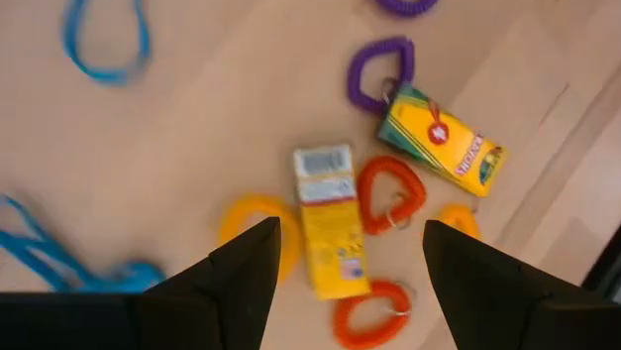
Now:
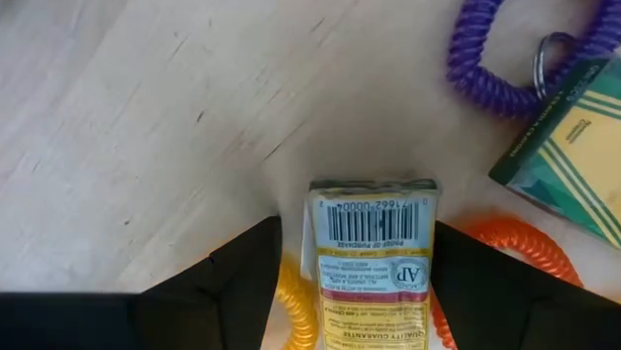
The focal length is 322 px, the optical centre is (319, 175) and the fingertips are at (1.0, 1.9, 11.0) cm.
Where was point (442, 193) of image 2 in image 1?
[354, 149]
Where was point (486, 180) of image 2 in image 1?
[372, 141]
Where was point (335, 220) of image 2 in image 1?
[307, 161]
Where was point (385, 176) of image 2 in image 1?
[327, 142]
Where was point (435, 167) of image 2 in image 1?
[349, 137]
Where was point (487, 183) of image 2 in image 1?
[373, 143]
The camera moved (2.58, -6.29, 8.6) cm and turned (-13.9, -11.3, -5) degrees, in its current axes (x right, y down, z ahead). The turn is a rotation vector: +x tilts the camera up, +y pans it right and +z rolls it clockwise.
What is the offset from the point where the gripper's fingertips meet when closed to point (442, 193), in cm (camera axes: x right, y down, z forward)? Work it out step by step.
In image 1: (354, 149)
Lens distortion: small
With the camera's turn undone = (354, 149) rotated by (13.9, 11.3, 5) degrees = (430, 70)
Parallax in y = 70 - 193 = -123 px
Pixels from centre = 70 - 175 = -105 px
Depth = (focal length · move down - pixels from centre · move ahead) / parallax = (322 · (-6.29) - (-105) · 8.6) / (-123) = (-2025.38 - (-903)) / (-123) = -1122.38 / (-123) = 9.1 cm
Right of the camera = (x - centre x) · depth / focal length = (442 - 319) · 9.1 / 322 = 3.5 cm
Down from the camera = (y - centre y) · depth / focal length = (193 - 175) · 9.1 / 322 = 0.5 cm
From the fingertips = (right, down, depth) - fingertips = (3.5, 0.5, 9.1) - (1.0, 1.9, 11.0) = (2.5, -1.4, -1.9) cm
Would the fingertips close on that exact spot? no
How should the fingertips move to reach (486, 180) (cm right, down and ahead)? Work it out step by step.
In image 1: (372, 141)
Lens distortion: small
With the camera's turn undone = (372, 141) rotated by (13.9, 11.3, 5) degrees = (453, 62)
Parallax in y = 62 - 180 = -118 px
Pixels from centre = 62 - 175 = -113 px
Depth = (focal length · move down - pixels from centre · move ahead) / parallax = (322 · (-6.29) - (-113) · 8.6) / (-118) = (-2025.38 - (-971.8)) / (-118) = -1053.58 / (-118) = 8.9 cm
Right of the camera = (x - centre x) · depth / focal length = (486 - 319) · 8.9 / 322 = 4.6 cm
Down from the camera = (y - centre y) · depth / focal length = (180 - 175) · 8.9 / 322 = 0.1 cm
From the fingertips = (right, down, depth) - fingertips = (4.6, 0.1, 8.9) - (1.0, 1.9, 11.0) = (3.6, -1.8, -2.1) cm
Would the fingertips close on that exact spot? no
